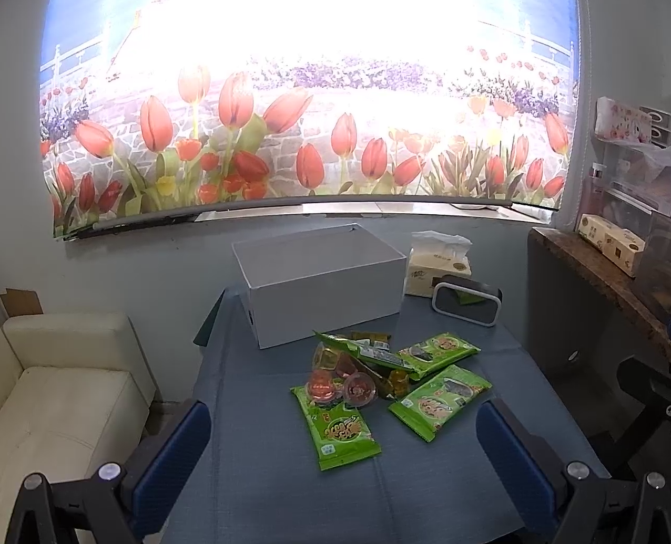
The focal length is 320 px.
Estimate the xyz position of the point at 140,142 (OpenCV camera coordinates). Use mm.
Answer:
(-451, -315, 611)

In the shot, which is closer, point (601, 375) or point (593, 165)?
point (593, 165)

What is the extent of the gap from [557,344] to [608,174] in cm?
73.6

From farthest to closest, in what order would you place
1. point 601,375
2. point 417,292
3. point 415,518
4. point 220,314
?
point 601,375 → point 417,292 → point 220,314 → point 415,518

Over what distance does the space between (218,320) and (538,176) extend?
0.892 m

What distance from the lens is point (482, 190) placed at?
758 millimetres

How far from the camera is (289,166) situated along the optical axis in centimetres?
68.6

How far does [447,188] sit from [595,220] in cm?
48.5

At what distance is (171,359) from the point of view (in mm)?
936

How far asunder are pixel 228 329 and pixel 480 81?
0.791 m

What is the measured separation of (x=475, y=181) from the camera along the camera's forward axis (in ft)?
2.447

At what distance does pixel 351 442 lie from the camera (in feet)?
1.153

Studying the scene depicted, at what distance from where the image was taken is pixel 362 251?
2.414 ft

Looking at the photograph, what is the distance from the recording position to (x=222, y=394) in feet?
1.425

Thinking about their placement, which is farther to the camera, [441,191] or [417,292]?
[441,191]

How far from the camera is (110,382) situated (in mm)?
751

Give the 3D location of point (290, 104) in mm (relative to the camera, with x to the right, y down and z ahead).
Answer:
(-99, -362, 626)

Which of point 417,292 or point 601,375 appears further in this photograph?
point 601,375

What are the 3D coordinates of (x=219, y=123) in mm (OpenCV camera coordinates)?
(-253, -332, 625)

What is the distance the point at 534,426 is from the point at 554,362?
3.454 feet

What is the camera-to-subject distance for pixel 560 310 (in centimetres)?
100.9

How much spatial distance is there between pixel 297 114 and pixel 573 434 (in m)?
0.784

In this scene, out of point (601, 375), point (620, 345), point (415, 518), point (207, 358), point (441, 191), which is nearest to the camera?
point (415, 518)
